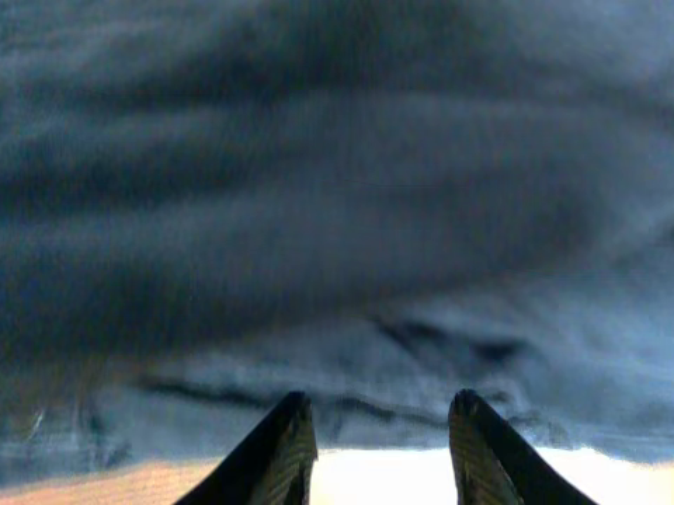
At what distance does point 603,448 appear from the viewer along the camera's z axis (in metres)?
0.155

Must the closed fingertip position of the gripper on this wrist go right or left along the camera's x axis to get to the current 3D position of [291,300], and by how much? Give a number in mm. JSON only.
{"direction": "left", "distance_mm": 24}

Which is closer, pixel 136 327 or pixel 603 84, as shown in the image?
pixel 603 84

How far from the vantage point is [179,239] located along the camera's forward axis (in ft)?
0.514

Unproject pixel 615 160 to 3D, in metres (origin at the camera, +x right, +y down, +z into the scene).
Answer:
(0.092, -0.030, 0.141)

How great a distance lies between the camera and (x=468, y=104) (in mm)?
143

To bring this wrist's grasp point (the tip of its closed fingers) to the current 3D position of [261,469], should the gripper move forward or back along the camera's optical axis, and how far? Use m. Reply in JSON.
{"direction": "back", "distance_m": 0.029}

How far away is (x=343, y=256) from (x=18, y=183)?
0.107 meters

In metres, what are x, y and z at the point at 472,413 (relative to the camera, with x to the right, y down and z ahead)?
(0.025, 0.029, 0.081)

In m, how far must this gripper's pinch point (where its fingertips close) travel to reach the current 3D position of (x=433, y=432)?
0.075

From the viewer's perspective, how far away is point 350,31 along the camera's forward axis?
0.142 metres

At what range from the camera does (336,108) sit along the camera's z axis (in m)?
0.146

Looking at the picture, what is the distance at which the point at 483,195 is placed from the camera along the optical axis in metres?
0.147

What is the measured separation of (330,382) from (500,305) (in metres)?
0.064

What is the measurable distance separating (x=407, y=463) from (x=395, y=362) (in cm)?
3.9

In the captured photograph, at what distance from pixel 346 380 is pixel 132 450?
0.080 metres

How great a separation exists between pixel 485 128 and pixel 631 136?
0.159 ft

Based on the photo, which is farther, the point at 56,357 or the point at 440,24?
the point at 56,357

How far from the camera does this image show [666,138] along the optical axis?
0.139 meters

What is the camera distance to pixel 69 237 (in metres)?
0.159

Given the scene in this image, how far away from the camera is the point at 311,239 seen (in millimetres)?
153

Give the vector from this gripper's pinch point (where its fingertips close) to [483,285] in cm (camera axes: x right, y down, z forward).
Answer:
(4.1, -2.3, 5.4)

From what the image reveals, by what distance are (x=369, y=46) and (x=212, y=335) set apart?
0.352ft

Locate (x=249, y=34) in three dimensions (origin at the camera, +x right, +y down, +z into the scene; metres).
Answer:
(-0.027, -0.068, 0.144)

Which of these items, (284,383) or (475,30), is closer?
(475,30)
